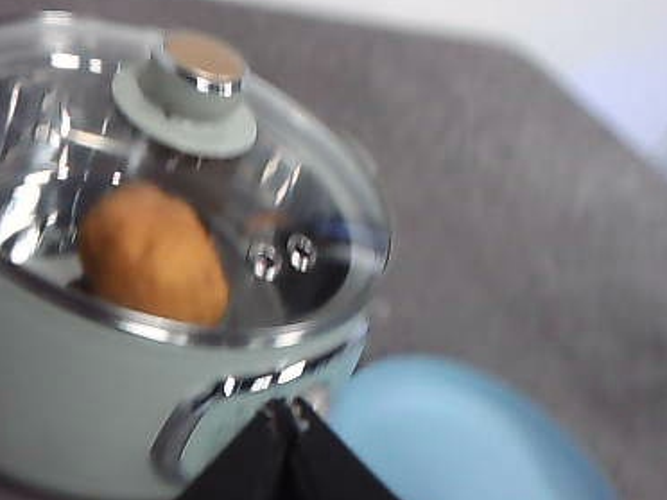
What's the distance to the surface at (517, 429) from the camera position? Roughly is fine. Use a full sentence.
By my estimate, the surface at (517, 429) is 55cm from the camera.

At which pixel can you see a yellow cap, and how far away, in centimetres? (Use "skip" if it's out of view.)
skip

